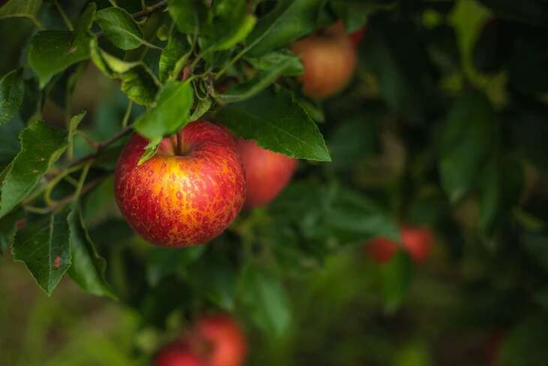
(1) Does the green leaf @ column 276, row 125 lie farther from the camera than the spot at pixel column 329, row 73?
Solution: no
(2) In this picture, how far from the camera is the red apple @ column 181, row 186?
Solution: 57.9 centimeters
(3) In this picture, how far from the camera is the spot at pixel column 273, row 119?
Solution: 59.8 centimeters
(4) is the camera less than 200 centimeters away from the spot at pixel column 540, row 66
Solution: yes
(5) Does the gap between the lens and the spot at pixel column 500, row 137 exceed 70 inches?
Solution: no
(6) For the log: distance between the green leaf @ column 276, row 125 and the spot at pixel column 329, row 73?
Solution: 20.9 centimeters
